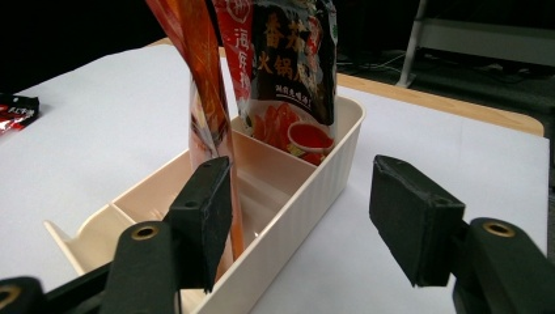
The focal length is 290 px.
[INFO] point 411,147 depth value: 34.1 cm
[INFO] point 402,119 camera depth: 38.3 cm
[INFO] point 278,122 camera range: 25.9 cm
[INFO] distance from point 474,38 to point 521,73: 59.7 cm
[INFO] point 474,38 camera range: 141.4 cm
